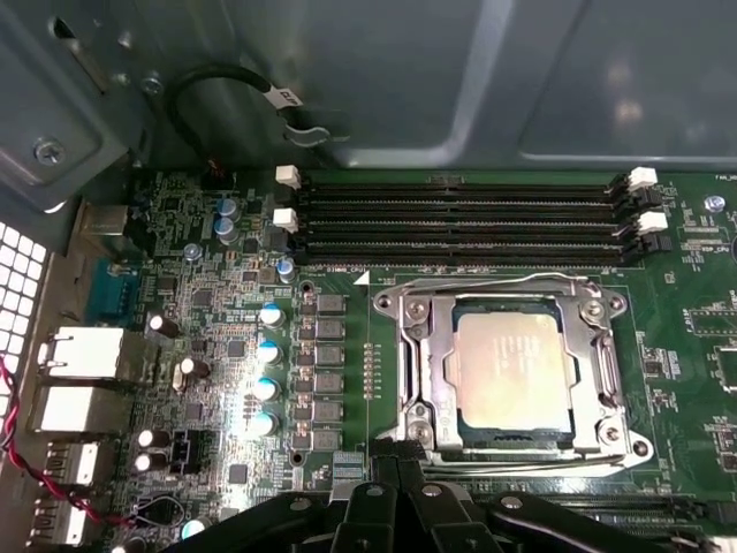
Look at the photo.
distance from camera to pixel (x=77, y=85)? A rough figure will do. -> approximately 0.13m
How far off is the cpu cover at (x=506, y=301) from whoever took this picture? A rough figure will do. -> approximately 0.18m
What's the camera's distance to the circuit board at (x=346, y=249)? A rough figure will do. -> approximately 0.19m
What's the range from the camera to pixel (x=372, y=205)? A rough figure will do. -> approximately 0.20m
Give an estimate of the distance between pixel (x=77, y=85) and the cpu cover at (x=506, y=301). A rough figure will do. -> approximately 0.16m
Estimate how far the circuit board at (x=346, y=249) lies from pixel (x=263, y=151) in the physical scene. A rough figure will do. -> approximately 0.06m
